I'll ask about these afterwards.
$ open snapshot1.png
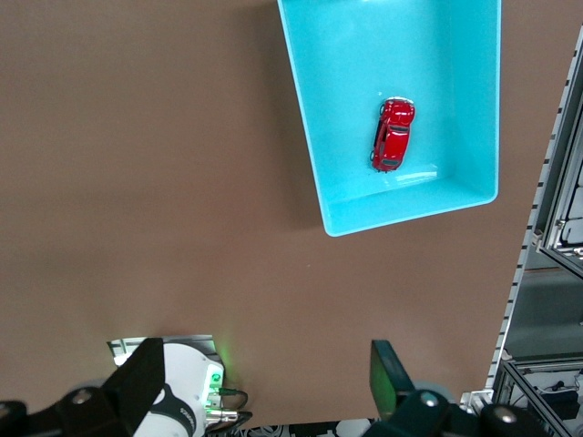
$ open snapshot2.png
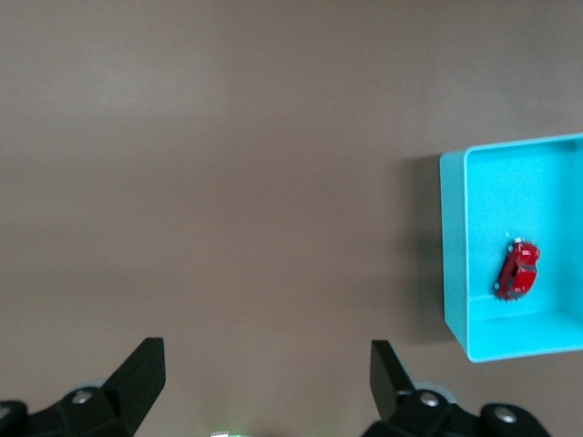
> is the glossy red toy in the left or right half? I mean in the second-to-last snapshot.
right
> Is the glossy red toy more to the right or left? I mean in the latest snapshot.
right
